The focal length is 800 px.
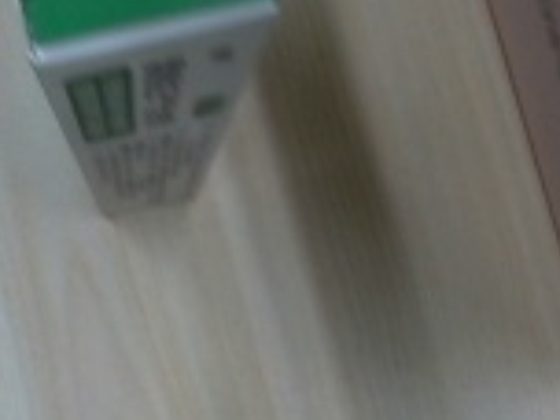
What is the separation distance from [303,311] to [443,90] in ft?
0.25

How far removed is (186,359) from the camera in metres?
0.22

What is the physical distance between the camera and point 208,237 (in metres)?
0.23

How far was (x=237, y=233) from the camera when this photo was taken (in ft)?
0.75

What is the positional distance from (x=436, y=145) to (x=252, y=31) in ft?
0.50

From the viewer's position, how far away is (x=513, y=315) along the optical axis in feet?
0.77

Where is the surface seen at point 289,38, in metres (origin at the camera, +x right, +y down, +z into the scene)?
(0.002, -0.048, 0.236)

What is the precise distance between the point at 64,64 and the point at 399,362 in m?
0.17

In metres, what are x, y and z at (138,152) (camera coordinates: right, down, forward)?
(-0.025, -0.010, 0.141)

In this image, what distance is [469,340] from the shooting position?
233 millimetres

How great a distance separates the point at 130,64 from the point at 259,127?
0.14 meters

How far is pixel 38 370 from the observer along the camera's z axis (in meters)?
0.21

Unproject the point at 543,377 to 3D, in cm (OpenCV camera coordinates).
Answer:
(7.4, 4.8, 23.5)

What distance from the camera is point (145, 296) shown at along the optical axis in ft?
0.73

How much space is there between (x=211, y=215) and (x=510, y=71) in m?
0.10

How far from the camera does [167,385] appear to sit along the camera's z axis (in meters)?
0.22

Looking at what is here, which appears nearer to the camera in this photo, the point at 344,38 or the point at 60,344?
the point at 60,344

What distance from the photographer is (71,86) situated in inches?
3.68

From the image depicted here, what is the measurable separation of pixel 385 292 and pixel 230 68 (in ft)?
0.46

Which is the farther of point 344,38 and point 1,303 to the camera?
point 344,38
